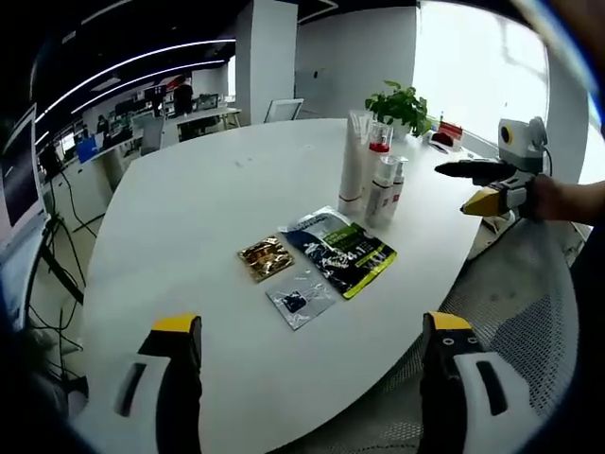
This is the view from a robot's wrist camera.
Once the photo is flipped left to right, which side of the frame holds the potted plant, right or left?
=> left
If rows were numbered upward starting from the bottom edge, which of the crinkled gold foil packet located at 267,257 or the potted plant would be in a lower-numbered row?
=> the crinkled gold foil packet
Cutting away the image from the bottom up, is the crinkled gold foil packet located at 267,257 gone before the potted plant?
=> yes
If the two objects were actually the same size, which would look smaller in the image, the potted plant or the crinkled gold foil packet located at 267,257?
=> the potted plant
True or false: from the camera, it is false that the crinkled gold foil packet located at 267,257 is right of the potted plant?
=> true
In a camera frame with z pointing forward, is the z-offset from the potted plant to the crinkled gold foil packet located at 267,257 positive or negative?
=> negative
